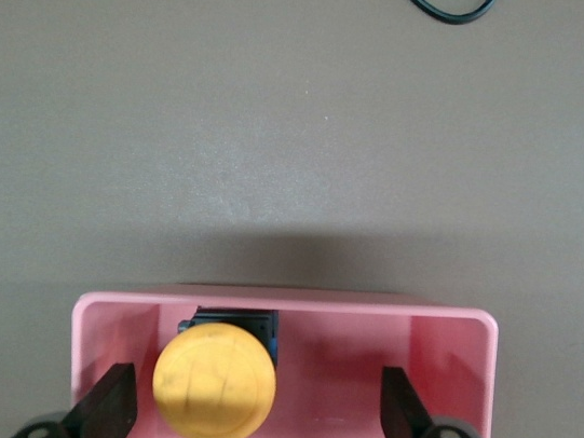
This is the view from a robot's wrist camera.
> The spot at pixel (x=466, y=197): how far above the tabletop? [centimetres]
Approx. 0.0 cm.
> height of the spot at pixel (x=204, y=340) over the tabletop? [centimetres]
Approx. 8.2 cm.
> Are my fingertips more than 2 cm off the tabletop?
Yes.
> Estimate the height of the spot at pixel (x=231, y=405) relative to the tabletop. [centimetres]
Approx. 8.3 cm.
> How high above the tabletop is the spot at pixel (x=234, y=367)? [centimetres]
Approx. 8.2 cm.
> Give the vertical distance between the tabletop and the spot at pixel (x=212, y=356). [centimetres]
Approx. 8.2 cm.
